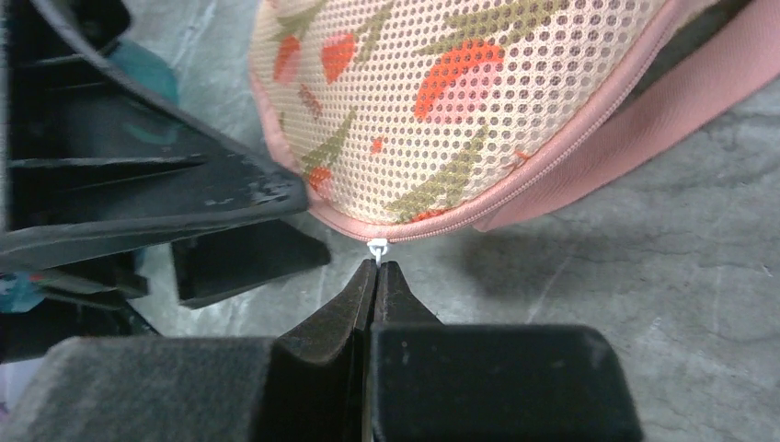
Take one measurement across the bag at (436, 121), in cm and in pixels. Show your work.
Real size ≈ 16.3 cm
Opposite edges: (261, 121), (707, 121)
Apparent size = 707 - 261 = 446 px
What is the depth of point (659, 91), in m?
0.13
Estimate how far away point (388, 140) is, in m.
0.13
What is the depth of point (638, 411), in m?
0.12
